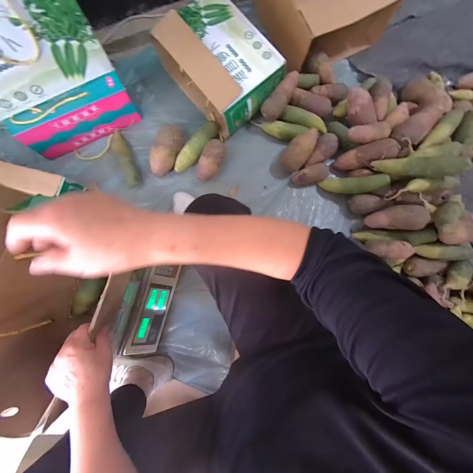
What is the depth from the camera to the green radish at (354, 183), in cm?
74.0
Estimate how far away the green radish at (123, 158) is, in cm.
73.8
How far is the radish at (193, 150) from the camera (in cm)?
75.8
